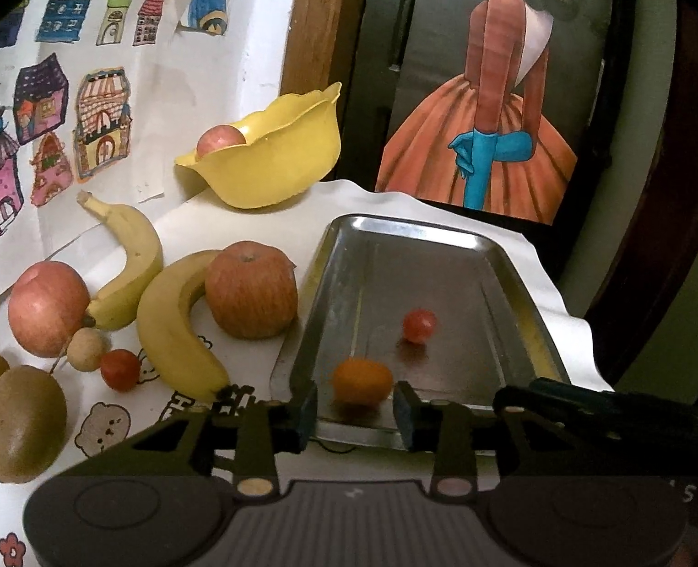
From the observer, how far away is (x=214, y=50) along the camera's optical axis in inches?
14.42

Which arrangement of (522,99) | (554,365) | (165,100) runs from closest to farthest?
1. (554,365)
2. (165,100)
3. (522,99)

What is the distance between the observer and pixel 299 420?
0.104 meters

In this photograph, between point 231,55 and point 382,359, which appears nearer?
point 382,359

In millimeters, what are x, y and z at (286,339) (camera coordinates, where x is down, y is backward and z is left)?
(36, -215, 41)

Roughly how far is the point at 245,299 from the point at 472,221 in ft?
1.394

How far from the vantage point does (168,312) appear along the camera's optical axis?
0.191 meters

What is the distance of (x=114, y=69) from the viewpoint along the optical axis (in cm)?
21.4

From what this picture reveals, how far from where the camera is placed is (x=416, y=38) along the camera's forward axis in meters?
0.609

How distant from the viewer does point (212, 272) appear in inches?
8.12

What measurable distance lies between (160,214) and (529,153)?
886 millimetres

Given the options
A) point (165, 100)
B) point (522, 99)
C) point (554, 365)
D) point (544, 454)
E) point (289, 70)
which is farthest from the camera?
point (522, 99)

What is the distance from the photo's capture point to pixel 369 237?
0.387m

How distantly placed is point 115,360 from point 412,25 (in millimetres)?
807

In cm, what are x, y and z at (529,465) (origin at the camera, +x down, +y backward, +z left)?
(3.9, -5.8, -3.9)

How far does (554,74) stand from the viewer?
26.08 inches

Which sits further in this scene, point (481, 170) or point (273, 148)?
point (481, 170)

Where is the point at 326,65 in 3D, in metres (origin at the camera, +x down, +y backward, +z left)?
(-0.354, -0.467, 0.038)

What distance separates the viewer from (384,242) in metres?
0.380

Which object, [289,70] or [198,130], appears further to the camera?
[289,70]

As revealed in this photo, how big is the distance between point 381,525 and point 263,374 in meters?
0.167

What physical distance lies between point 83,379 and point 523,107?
98.8 cm

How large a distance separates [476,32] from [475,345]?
767 mm
